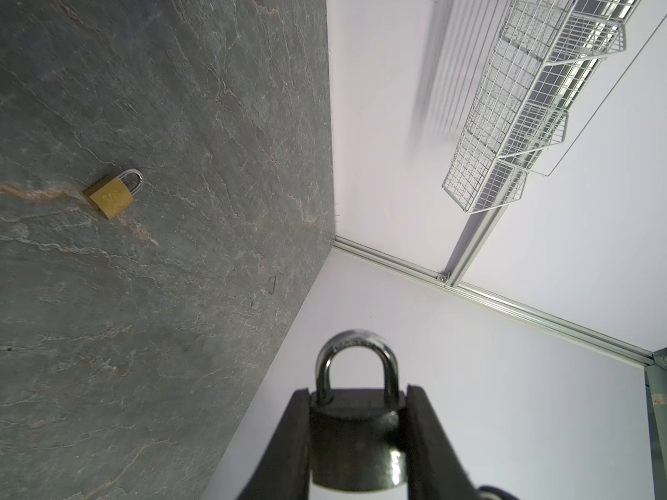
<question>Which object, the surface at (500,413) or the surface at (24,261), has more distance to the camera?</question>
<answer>The surface at (500,413)</answer>
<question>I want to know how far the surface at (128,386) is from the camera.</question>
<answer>Roughly 32.1 centimetres</answer>
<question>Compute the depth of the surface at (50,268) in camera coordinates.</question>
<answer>Roughly 21.9 centimetres</answer>
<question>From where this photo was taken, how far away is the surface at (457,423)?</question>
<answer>Roughly 68.8 centimetres</answer>
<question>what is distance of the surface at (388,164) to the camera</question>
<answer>Roughly 65.3 centimetres</answer>
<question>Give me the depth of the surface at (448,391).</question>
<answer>Roughly 72.6 centimetres</answer>
